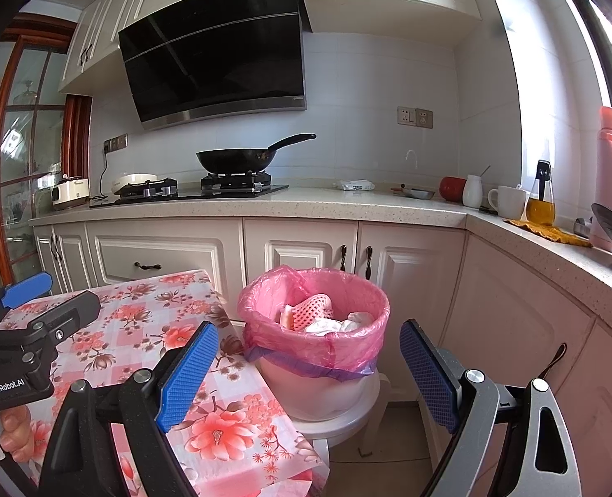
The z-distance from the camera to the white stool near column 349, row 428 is 15 inches.
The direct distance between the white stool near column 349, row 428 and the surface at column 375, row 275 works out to 15 inches.
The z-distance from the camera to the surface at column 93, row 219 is 28 inches.
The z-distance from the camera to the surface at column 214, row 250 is 27 inches.
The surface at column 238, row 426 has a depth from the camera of 9 inches.
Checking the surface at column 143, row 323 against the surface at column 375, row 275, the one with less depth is the surface at column 143, row 323.
